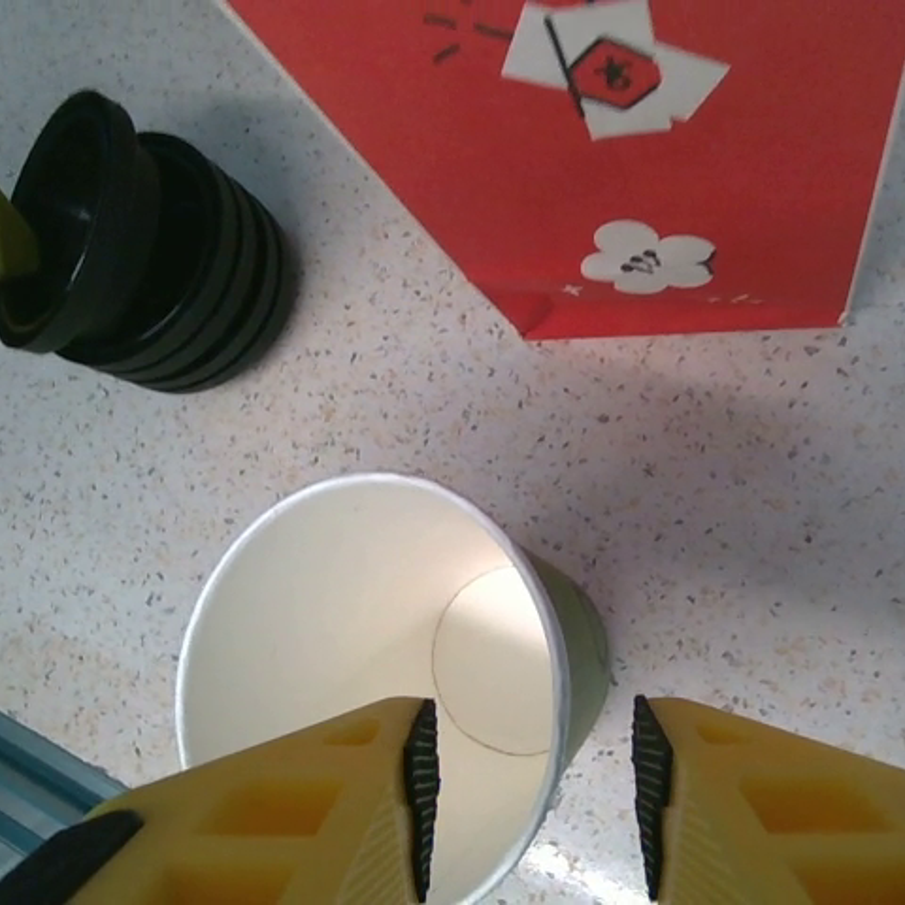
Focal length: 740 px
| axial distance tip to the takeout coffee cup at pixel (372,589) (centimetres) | 10.4 |
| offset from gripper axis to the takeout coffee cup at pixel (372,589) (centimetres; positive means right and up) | (-4.5, -5.4) |
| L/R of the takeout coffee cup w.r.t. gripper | left |
